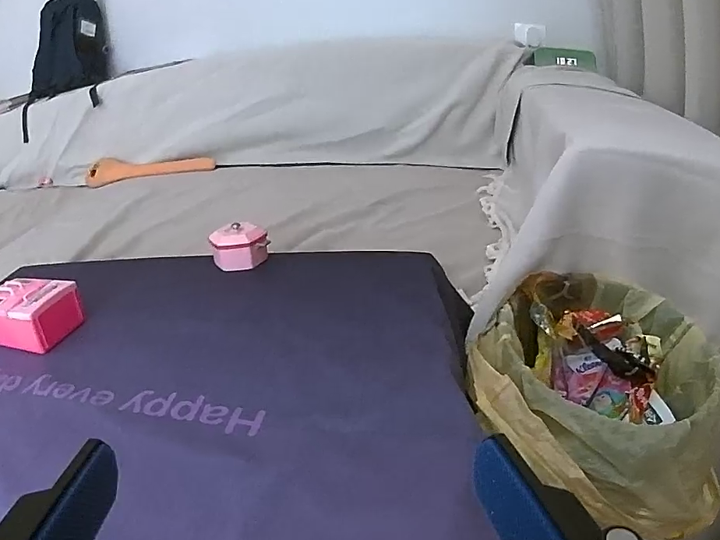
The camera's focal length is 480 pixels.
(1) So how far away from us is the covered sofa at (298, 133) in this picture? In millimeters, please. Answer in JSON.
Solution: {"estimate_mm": 1049}
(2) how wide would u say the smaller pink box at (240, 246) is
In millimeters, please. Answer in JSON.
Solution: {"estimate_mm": 67}
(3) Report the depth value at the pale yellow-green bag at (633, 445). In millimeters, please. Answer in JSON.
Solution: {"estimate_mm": 252}
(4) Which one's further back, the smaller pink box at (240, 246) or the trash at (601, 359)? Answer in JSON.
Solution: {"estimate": "smaller pink box"}
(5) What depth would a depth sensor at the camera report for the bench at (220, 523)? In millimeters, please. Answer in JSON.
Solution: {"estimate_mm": 241}
